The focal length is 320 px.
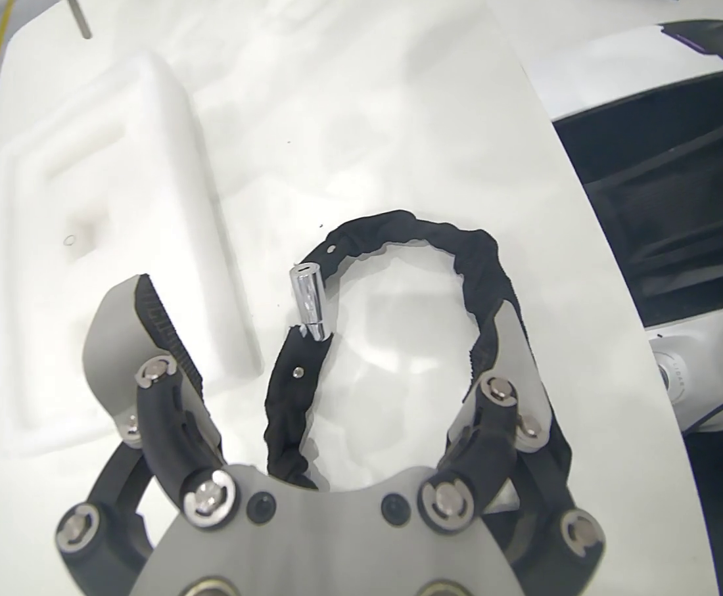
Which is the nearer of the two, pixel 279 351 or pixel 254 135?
pixel 279 351

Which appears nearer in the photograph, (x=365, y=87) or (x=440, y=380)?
(x=440, y=380)

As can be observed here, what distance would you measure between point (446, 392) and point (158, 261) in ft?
0.70

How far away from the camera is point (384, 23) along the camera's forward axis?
0.26 m

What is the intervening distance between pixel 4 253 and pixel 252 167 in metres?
0.24

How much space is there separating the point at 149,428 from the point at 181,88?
33.4 cm

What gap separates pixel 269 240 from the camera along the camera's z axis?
23.7 centimetres

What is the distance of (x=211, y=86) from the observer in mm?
278

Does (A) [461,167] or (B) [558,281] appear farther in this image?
(A) [461,167]

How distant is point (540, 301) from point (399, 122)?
6.39 inches

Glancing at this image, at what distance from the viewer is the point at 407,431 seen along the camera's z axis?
0.20 meters

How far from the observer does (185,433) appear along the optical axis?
0.07 m

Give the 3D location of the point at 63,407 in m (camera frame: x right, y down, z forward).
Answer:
(-0.214, 0.080, 0.201)

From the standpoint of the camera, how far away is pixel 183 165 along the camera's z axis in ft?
0.75

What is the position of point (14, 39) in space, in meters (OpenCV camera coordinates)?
(-0.528, -0.397, 0.367)

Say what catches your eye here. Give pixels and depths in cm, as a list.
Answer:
- key (76,5): 17.2 cm
- short chrome cylinder (309,300): 18.9 cm
- lock (476,261): 18.6 cm

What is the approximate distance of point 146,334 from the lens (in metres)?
0.09

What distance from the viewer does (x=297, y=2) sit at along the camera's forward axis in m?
0.28
